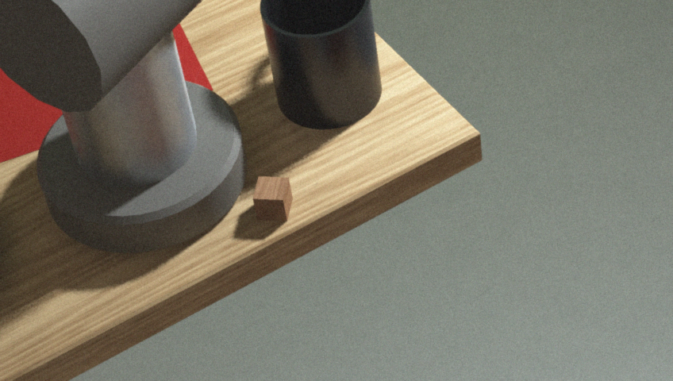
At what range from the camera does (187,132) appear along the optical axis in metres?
1.089

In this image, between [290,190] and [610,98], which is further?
[610,98]

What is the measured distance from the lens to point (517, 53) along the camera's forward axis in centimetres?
255.1

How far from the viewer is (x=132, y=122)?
3.433 feet

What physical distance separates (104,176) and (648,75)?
60.52 inches

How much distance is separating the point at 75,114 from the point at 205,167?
0.308 ft

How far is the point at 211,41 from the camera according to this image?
123.2cm

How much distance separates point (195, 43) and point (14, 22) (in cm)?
26.5

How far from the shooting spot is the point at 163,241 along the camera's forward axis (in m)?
1.083

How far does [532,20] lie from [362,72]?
1.509 meters

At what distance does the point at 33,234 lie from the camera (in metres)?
1.116

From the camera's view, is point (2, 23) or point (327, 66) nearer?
point (2, 23)

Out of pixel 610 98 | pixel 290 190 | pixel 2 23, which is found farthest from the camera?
pixel 610 98

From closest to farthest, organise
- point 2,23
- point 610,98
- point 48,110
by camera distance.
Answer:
point 2,23 → point 48,110 → point 610,98

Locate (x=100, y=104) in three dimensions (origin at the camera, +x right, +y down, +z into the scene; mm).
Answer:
(-146, -53, 1033)

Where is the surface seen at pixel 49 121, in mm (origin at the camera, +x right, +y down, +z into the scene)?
(-204, -49, 1191)

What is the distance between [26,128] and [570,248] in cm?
121.1

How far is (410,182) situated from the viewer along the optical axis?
3.698ft

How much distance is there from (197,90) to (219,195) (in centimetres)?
9.2

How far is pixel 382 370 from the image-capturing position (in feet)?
7.091

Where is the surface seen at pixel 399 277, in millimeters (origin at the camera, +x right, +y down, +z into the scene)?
(85, 118, 2267)

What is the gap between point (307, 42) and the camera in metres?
1.096
